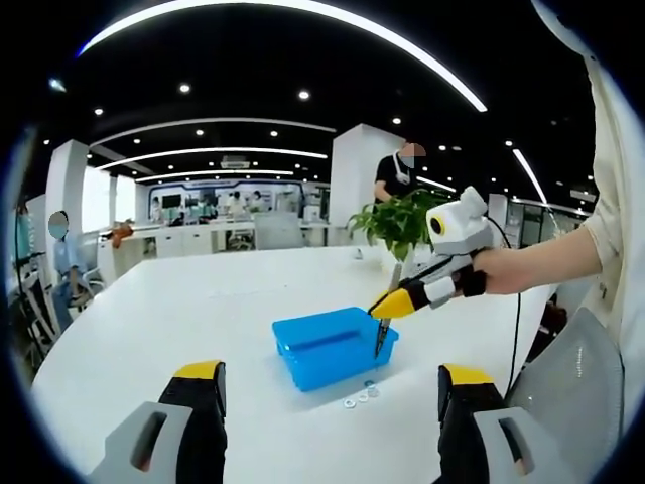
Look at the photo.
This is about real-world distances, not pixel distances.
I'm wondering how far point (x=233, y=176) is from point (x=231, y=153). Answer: Approximately 0.62 metres
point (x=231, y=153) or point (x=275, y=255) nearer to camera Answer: Point (x=275, y=255)
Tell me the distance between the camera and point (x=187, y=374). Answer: Approximately 0.07 metres
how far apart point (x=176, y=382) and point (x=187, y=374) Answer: Approximately 0.01 metres
